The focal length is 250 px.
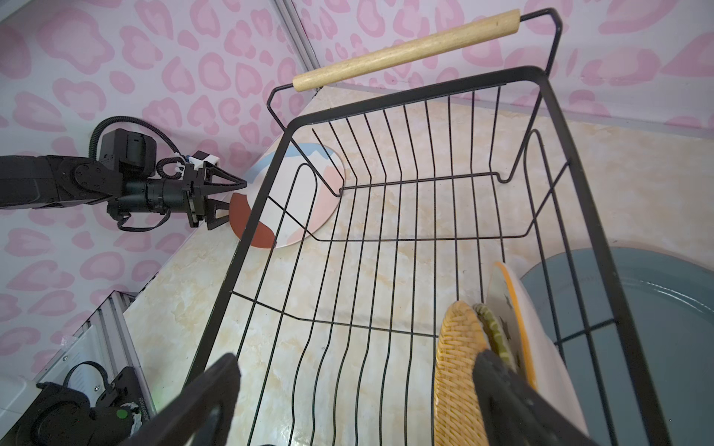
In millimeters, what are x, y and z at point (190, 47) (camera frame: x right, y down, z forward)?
(-346, -349, 526)

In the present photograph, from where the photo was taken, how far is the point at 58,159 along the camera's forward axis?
327 mm

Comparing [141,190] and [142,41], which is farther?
[142,41]

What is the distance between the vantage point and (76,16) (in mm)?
408

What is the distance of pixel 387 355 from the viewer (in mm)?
310

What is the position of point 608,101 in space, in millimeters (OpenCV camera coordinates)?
(374, -170, 367)

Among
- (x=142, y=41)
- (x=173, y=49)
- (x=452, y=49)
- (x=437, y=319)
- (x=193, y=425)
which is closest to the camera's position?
(x=193, y=425)

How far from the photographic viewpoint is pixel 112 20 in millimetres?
436

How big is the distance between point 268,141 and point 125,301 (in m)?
0.51

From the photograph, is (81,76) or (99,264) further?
(99,264)

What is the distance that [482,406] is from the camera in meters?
0.09

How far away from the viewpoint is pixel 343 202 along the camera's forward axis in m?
0.46

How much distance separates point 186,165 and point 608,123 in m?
0.67

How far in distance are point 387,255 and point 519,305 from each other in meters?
0.26

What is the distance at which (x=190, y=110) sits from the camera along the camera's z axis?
566 mm

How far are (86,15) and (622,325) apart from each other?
0.76 meters

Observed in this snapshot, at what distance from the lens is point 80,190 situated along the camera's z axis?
34.4 cm

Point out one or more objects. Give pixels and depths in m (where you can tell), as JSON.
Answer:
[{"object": "white star plate", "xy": [514, 308]}, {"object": "black wire dish rack", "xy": [424, 216]}, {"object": "grey-blue plate", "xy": [641, 308], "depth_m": 0.249}, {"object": "yellow woven plate", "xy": [459, 371], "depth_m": 0.183}]
